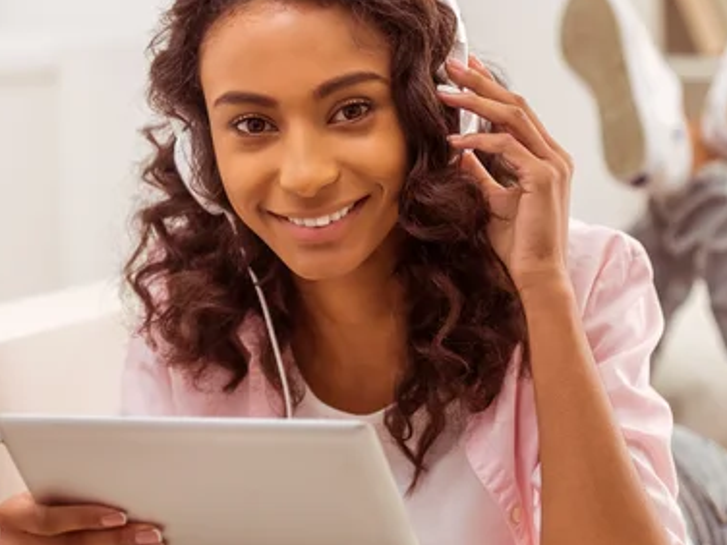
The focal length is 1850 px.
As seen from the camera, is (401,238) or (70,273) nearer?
(401,238)

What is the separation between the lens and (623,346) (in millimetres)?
1366

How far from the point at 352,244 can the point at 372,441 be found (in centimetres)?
31

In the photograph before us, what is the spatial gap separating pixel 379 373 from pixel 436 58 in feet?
0.87

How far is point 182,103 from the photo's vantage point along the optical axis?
1.40 metres

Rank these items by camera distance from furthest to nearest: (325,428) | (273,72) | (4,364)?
1. (4,364)
2. (273,72)
3. (325,428)

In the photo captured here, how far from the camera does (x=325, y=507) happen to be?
1.09 meters

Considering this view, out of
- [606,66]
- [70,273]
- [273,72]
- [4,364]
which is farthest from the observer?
[70,273]

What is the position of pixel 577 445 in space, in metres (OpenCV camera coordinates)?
(0.15, 0.12, 1.26)

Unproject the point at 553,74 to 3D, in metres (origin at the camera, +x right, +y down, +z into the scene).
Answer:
(0.34, -0.35, 3.29)

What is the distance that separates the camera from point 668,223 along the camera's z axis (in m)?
2.25

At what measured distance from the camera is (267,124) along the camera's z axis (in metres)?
1.31

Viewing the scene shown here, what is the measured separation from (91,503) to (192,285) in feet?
1.15

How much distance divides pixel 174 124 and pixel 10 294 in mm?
1797

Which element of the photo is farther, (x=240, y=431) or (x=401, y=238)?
(x=401, y=238)

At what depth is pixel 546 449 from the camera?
4.16 ft

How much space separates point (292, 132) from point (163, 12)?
0.72 ft

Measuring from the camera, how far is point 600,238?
4.60 feet

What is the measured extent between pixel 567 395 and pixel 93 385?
561 mm

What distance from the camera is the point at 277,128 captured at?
4.27ft

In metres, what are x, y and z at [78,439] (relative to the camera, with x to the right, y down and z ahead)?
(-0.17, 0.10, 1.09)

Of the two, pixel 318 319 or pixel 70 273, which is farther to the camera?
pixel 70 273

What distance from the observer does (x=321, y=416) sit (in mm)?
1453
